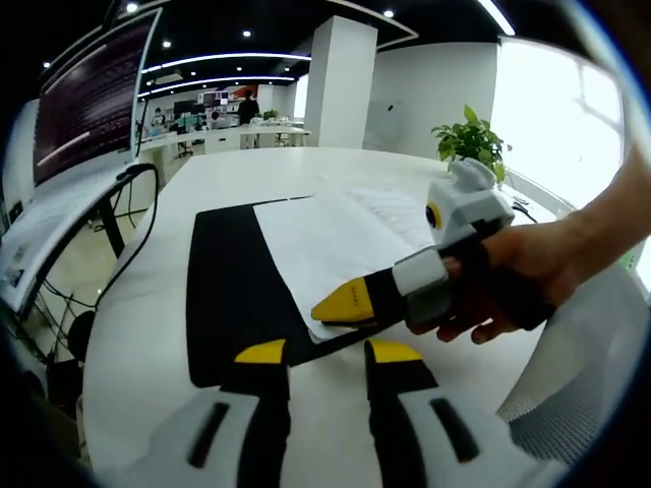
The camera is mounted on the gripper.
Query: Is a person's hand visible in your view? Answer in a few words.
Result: Yes, on the right side.
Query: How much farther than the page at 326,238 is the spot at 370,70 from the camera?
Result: 2.0 meters
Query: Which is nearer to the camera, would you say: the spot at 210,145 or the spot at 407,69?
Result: The spot at 210,145
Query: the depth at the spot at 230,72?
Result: 4.2 meters
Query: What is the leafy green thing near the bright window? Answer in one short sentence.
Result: It is a plant.
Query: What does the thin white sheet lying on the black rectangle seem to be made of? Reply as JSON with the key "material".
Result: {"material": "paper"}
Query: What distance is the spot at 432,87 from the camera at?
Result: 2.2 meters
